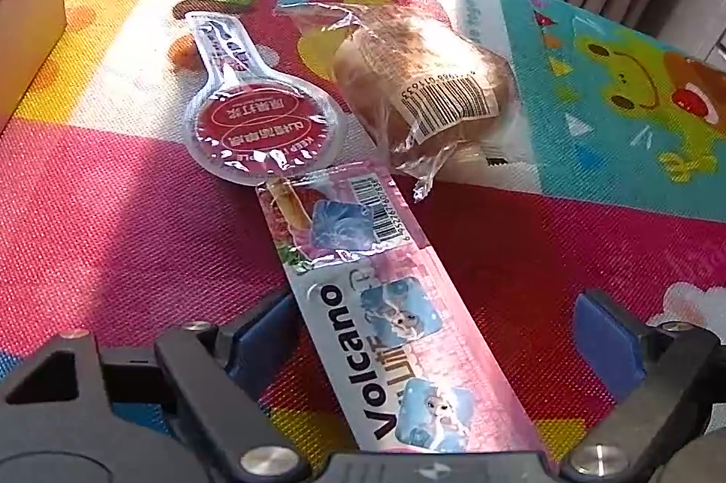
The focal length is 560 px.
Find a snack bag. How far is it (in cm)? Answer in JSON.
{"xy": [426, 93], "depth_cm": 19.2}
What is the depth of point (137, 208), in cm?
17.8
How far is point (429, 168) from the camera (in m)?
0.188
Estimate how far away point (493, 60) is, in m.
0.216
